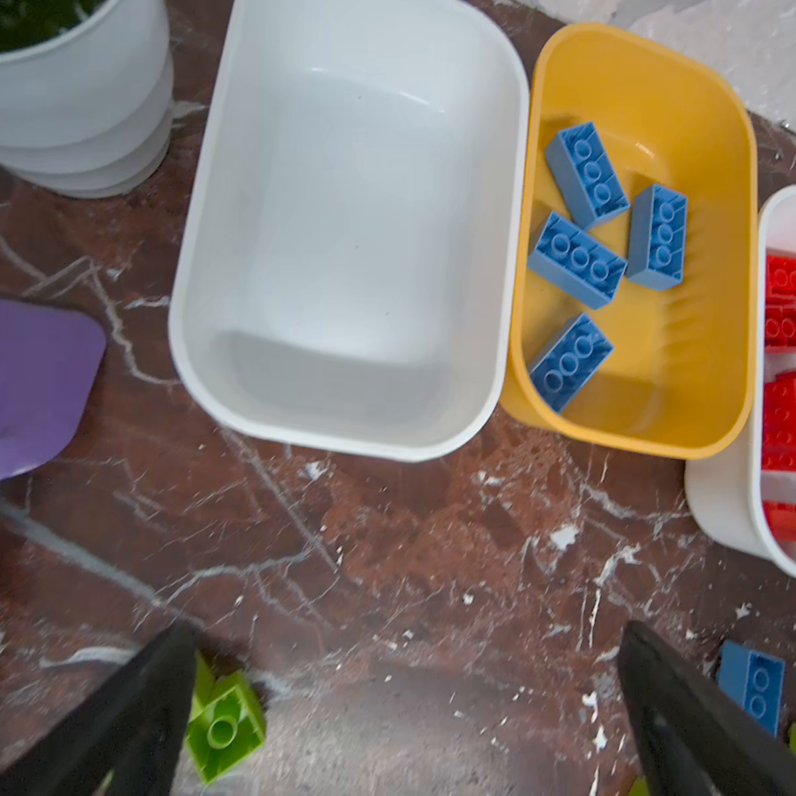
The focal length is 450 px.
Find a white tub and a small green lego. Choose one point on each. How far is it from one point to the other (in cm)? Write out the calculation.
White tub: at (339, 316), depth ≈ 28.1 cm
Small green lego: at (229, 722), depth ≈ 22.5 cm
Offset across the image ≈ 20.6 cm
Depth offset = 28.1 − 22.5 = 5.6 cm
Total distance = √(offset across the image² + depth offset²) = √(20.6² + 5.6²) = 21.3 cm
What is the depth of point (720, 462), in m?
0.29
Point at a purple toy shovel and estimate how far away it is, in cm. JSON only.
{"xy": [3, 407], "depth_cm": 21.6}
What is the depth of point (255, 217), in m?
0.28
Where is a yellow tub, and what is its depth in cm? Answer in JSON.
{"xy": [666, 402], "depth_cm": 31.9}
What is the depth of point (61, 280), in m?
0.25
